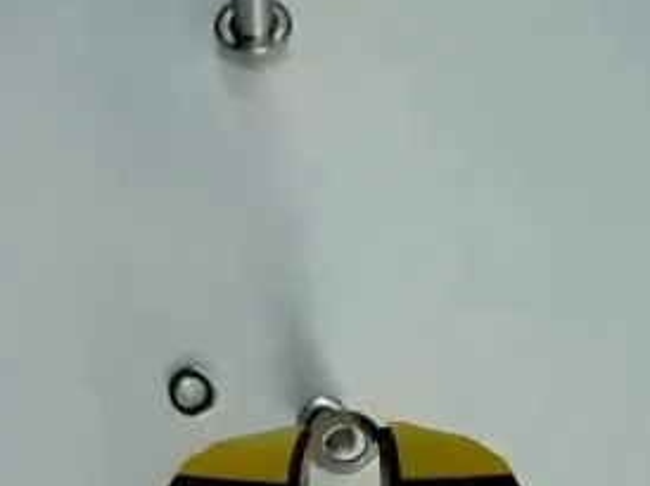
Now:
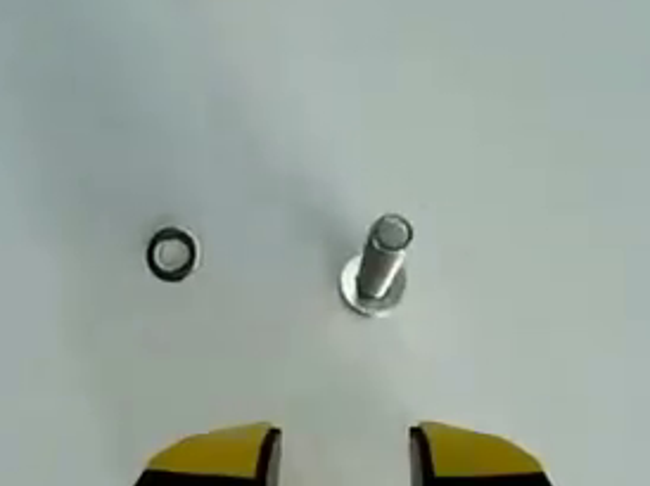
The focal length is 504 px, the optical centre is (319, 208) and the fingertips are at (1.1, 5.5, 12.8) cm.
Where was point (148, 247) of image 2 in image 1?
[170, 382]
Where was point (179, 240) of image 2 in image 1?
[199, 380]
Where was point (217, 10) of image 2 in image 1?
[273, 149]
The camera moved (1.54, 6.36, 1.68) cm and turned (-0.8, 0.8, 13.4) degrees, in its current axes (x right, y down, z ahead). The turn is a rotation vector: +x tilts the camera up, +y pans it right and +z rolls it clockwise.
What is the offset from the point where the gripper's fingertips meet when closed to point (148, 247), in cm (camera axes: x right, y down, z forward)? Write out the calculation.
In image 1: (170, 382)
Lens distortion: too large to triangulate
Depth by eye ≈ 16.8 cm
Right of the camera ≈ -6.0 cm
Down from the camera ≈ 1.4 cm
From the fingertips = (right, down, depth) - fingertips = (-6.0, 1.4, 16.8) - (1.1, 5.5, 12.8) = (-7.1, -4.1, 4.0) cm
Would the fingertips close on that exact spot? no
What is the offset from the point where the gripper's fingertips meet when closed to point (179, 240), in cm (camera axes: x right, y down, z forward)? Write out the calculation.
In image 1: (199, 380)
Lens distortion: too large to triangulate
Depth by eye ≈ 16.9 cm
Right of the camera = (x - centre x) × depth / focal length = (179 - 319) × 16.9 / 504 = -4.7 cm
Down from the camera = (y - centre y) × depth / focal length = (240 - 208) × 16.9 / 504 = 1.1 cm
From the fingertips = (right, down, depth) - fingertips = (-4.7, 1.1, 16.9) - (1.1, 5.5, 12.8) = (-5.8, -4.4, 4.1) cm
Would the fingertips close on that exact spot? no
